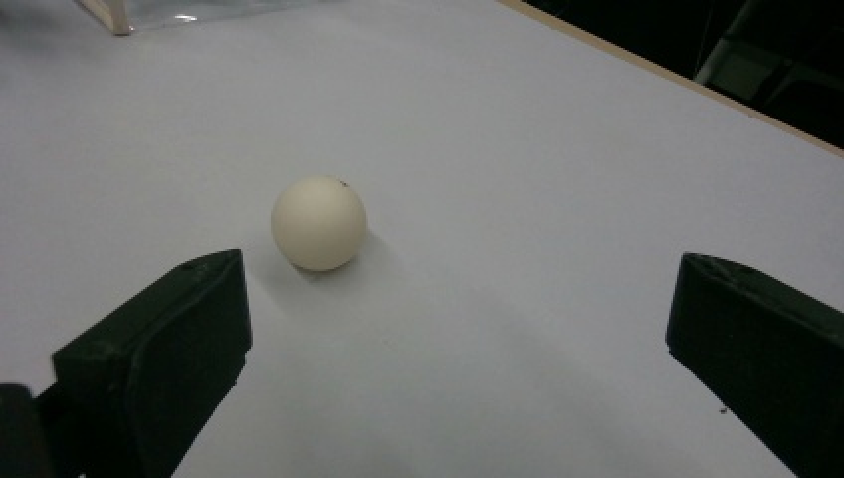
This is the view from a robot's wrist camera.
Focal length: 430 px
the ball width estimate = 38mm
depth reading for the ball = 167mm
